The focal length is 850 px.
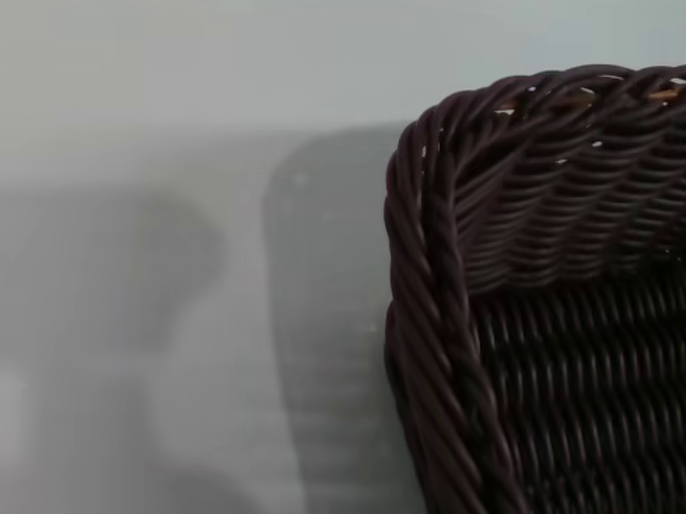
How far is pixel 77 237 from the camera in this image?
26.6 centimetres

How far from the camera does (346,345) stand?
0.934 ft

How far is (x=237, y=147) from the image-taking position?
298 mm

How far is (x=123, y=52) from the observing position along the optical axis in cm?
29.7

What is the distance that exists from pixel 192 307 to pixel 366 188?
0.08 m

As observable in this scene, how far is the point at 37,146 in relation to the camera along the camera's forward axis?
0.894 ft

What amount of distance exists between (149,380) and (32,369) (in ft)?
0.11

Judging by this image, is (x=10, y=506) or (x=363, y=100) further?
(x=363, y=100)

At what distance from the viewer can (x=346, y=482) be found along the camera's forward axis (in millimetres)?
267

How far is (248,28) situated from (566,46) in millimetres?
142

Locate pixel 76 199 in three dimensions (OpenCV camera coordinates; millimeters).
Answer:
(-85, -18, 270)

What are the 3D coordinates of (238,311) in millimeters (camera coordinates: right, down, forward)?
(-34, 18, 275)

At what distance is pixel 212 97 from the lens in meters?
0.30

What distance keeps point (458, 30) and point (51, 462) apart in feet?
0.76

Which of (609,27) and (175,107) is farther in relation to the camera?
(609,27)

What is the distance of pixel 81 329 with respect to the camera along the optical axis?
0.837 feet

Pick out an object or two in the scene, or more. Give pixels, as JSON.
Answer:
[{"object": "brown basket", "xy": [436, 350]}]
